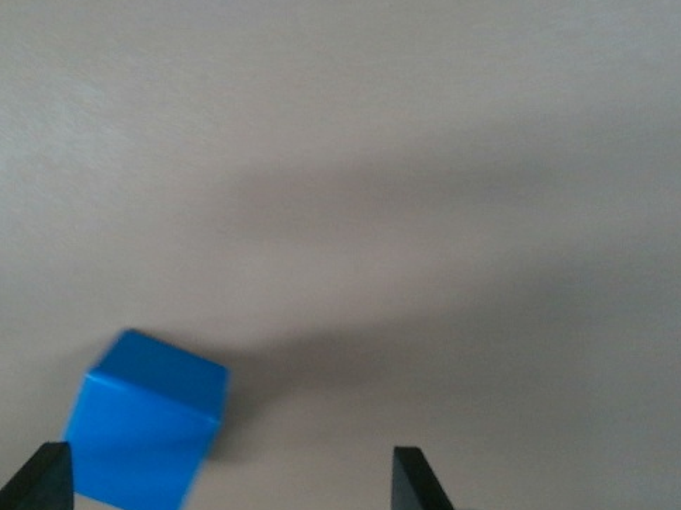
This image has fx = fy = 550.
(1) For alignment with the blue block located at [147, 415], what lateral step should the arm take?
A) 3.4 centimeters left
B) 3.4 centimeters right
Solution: A
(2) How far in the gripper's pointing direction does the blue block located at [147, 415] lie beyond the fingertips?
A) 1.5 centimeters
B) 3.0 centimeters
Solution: B
